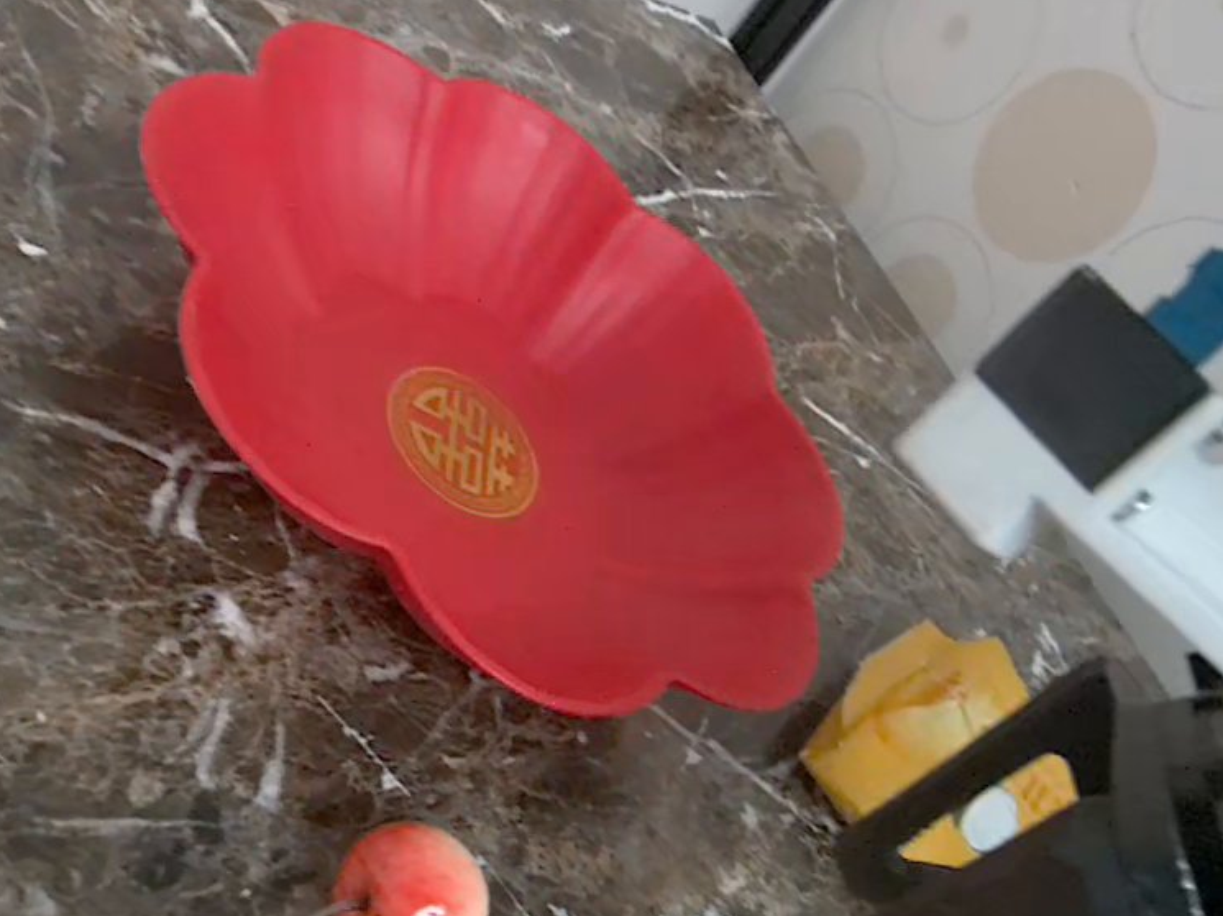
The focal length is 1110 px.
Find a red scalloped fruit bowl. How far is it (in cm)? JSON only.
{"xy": [483, 368], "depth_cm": 40.9}
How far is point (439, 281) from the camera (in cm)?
41.5
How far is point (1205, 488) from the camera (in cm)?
18.9
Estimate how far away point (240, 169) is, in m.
0.336
